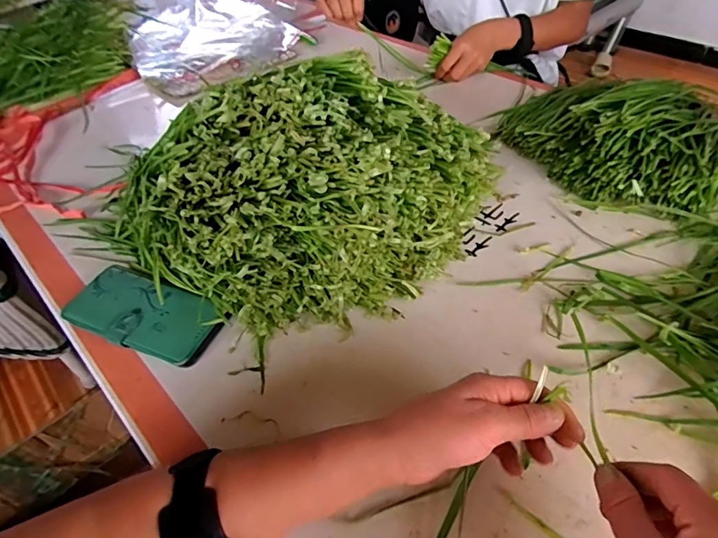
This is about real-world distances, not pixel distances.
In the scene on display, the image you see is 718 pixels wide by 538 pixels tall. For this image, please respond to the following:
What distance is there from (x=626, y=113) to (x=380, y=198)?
0.308 meters

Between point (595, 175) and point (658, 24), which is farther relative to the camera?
point (658, 24)

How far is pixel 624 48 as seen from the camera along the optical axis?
232.7cm

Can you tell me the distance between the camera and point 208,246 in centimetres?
40.7

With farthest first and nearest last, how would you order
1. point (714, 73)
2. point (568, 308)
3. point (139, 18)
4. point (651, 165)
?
point (714, 73), point (139, 18), point (651, 165), point (568, 308)

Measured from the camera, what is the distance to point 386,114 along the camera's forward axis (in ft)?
1.560

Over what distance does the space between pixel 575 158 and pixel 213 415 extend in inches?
19.40

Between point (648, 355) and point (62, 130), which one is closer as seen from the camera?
point (648, 355)

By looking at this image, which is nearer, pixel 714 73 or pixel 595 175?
pixel 595 175

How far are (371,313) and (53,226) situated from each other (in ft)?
1.442

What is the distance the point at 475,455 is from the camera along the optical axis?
0.276 m

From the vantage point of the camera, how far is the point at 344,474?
0.282 metres

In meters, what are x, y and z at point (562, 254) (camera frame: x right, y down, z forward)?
(0.223, -0.016, 0.478)

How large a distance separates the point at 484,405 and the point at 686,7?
2697 mm

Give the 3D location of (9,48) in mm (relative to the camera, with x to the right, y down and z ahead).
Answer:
(-637, -405, 864)

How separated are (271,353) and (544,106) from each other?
53.9 cm

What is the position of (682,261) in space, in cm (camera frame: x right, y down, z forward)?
(34.5, -0.8, 45.8)

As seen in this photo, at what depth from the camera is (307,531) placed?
1.057ft

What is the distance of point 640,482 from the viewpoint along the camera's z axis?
24.9 cm

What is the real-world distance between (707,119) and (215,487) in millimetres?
676

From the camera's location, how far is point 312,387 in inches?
16.07

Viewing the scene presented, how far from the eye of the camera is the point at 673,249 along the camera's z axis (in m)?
0.469

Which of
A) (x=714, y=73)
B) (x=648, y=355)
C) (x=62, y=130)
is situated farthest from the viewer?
(x=714, y=73)
